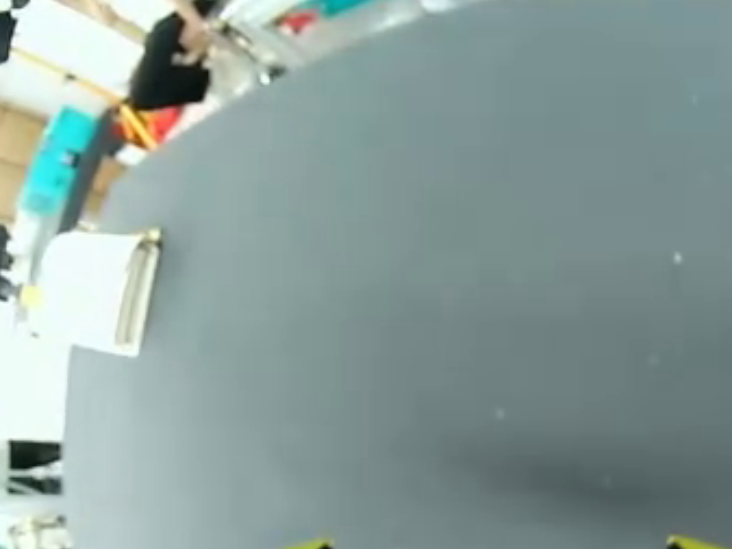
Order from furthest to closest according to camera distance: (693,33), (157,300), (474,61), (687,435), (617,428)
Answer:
(157,300)
(474,61)
(693,33)
(617,428)
(687,435)

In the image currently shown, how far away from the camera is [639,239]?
202 mm

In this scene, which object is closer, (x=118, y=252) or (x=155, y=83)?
(x=118, y=252)

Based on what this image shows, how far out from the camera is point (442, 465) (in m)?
0.230

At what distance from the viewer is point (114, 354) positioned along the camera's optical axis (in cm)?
57.4

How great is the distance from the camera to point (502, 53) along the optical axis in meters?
0.303

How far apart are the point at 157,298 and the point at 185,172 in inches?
6.60

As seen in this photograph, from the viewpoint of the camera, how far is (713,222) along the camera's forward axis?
18.0 centimetres

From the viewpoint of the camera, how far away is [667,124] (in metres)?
0.211

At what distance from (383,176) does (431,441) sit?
185 millimetres

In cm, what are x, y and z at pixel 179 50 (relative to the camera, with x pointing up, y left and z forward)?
(100.5, 88.2, 176.1)

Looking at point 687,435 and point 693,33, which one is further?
point 693,33

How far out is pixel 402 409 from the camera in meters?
0.256

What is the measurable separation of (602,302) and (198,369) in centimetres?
34.9

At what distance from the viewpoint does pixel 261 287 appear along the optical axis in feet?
1.233

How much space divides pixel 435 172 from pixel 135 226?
52.9cm

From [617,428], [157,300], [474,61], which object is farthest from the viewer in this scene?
[157,300]

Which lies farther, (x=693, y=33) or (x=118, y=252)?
(x=118, y=252)

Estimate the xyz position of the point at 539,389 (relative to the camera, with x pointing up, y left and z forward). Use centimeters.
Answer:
(-5.6, -8.5, 21.0)

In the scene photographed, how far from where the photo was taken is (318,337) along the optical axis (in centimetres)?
31.6

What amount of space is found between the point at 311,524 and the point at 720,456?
0.822 ft

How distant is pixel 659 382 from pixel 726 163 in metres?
0.126

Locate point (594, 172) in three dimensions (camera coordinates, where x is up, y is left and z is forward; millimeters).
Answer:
(62, -121, 230)
